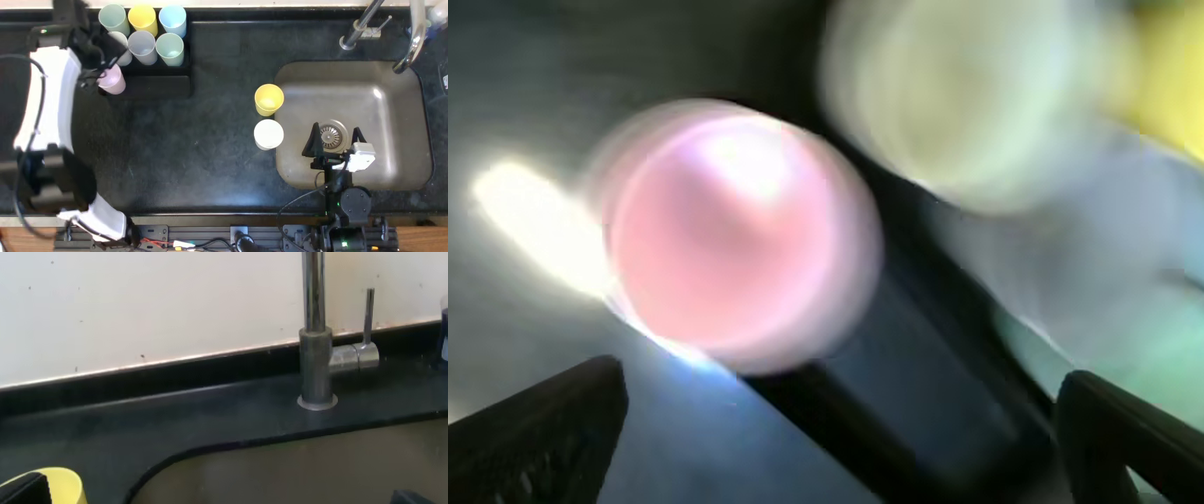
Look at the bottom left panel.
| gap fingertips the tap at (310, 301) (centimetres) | 32.5 |
